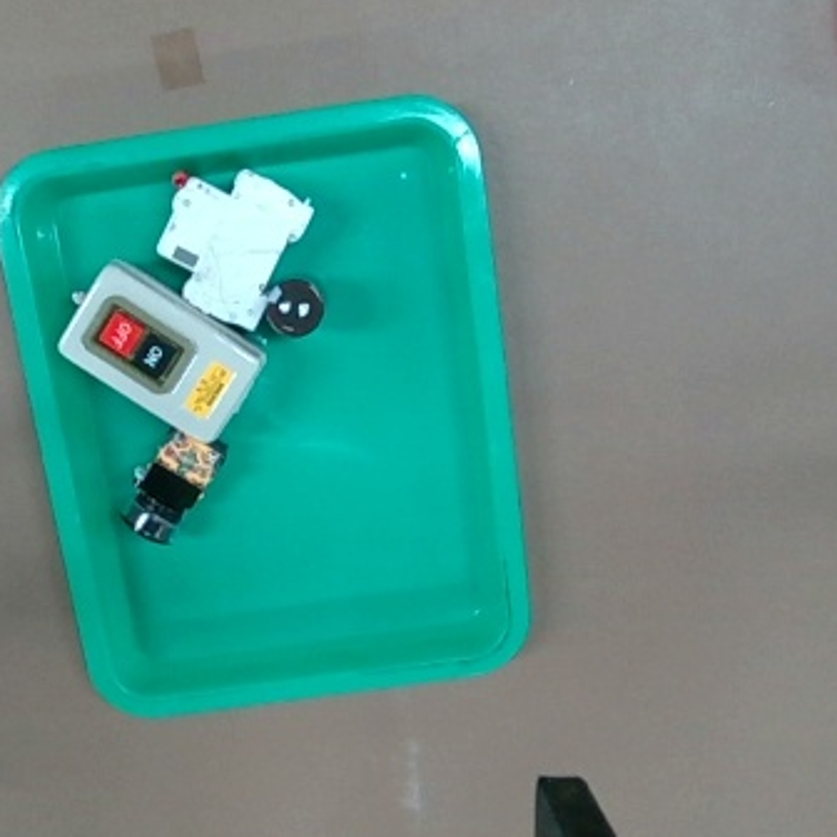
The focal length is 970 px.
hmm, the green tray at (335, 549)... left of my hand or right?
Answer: right
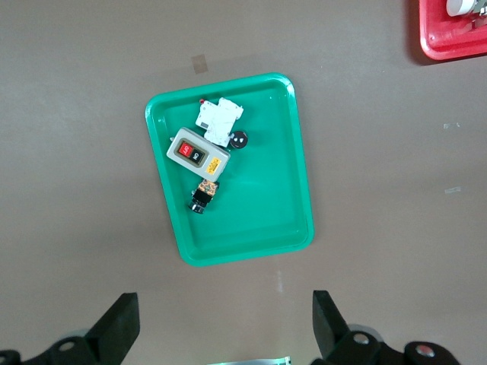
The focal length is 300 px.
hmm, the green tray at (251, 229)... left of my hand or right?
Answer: right
